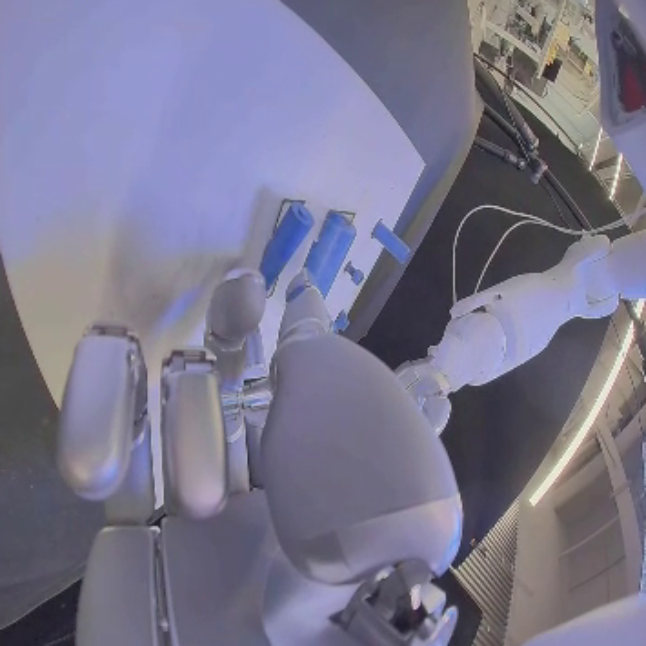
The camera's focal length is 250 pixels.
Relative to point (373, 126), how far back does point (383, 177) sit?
Point (383, 177) sits 5.9 centimetres further back.
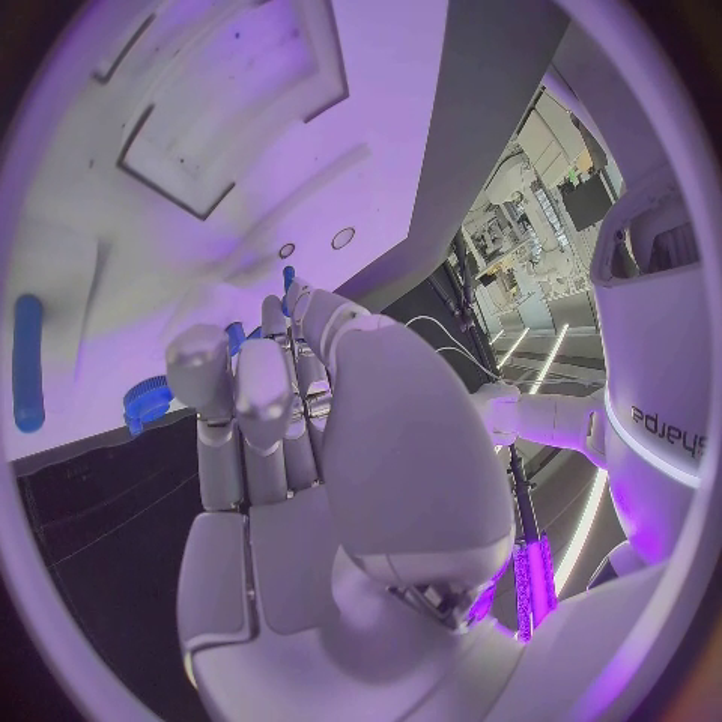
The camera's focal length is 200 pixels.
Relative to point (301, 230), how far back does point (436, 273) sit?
Point (436, 273) sits 55.3 centimetres further back.
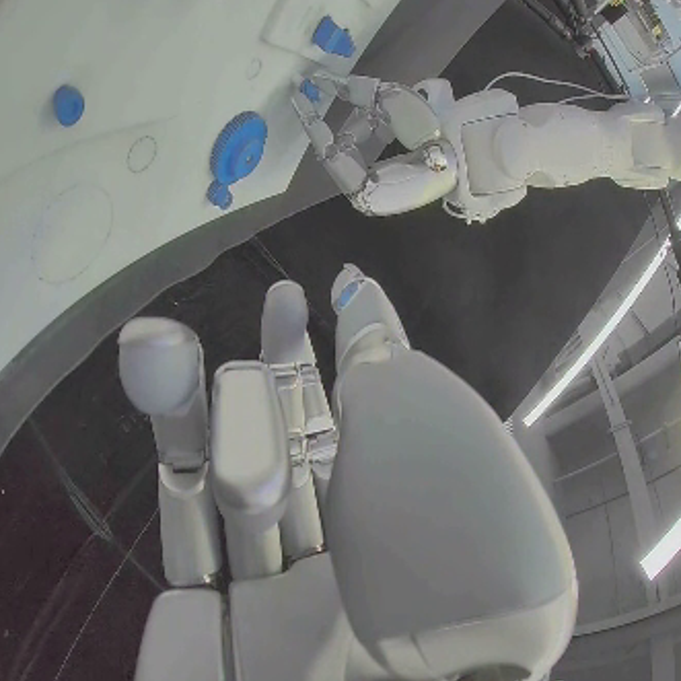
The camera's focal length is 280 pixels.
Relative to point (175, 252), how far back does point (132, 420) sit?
Point (132, 420) sits 34.3 centimetres further back.
